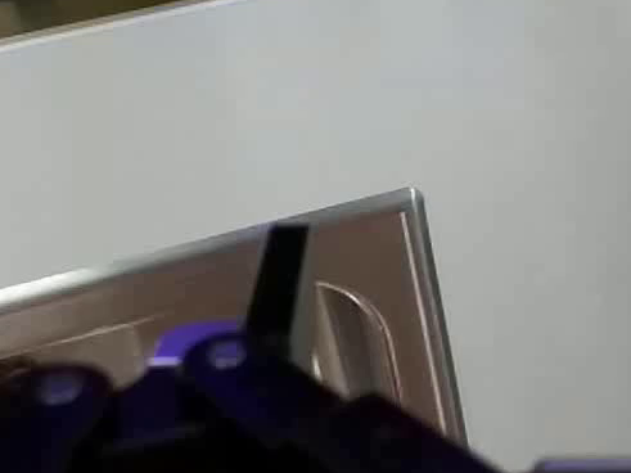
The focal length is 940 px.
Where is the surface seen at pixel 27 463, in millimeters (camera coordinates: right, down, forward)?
(-29, 23, 100)

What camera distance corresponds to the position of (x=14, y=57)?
397 mm

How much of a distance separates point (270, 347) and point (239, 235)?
1.049 feet

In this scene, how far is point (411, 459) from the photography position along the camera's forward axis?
0.091m

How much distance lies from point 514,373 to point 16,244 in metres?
0.257

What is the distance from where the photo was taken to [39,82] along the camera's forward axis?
0.404 metres

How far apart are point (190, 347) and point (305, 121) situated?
31.5 cm

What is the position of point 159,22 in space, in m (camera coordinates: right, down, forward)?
(-0.065, -0.091, 0.399)

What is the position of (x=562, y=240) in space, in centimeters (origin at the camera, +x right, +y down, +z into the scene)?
(12.5, 0.2, 47.2)

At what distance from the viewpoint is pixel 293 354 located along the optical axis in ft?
0.422

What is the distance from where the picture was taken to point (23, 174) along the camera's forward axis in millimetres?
418

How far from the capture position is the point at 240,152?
0.430m

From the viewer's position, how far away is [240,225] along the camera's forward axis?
1.445ft

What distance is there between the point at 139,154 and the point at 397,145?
11.8cm

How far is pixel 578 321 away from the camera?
492 millimetres

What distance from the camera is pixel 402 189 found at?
0.444 metres

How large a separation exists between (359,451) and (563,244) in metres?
0.400
